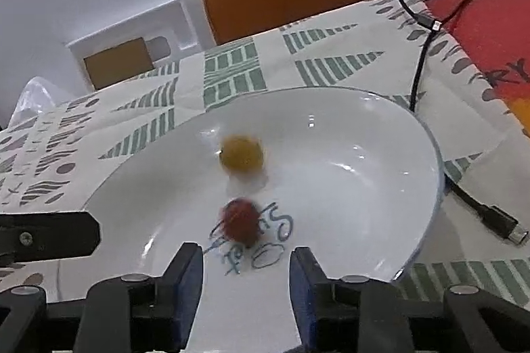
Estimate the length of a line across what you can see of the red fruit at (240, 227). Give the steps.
True span ≈ 2.5 cm
Endpoints: (240, 198), (240, 243)
Apparent span = 243 − 198 = 45 px
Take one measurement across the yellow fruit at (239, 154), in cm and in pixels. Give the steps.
True span ≈ 2.7 cm
Endpoints: (219, 154), (262, 154)
Apparent span = 262 − 219 = 43 px
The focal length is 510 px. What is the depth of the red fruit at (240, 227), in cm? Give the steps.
Depth = focal length × true span / apparent span = 510 × 2.5 / 45 = 28.3 cm
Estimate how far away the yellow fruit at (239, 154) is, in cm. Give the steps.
Depth = focal length × true span / apparent span = 510 × 2.7 / 43 = 32.0 cm
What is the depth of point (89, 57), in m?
1.755
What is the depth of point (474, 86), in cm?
29.7
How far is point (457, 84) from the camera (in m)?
0.312
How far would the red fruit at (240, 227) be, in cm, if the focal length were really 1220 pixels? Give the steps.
Depth = focal length × true span / apparent span = 1220 × 2.5 / 45 = 67.8 cm
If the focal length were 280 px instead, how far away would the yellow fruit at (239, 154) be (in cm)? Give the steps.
Depth = focal length × true span / apparent span = 280 × 2.7 / 43 = 17.6 cm
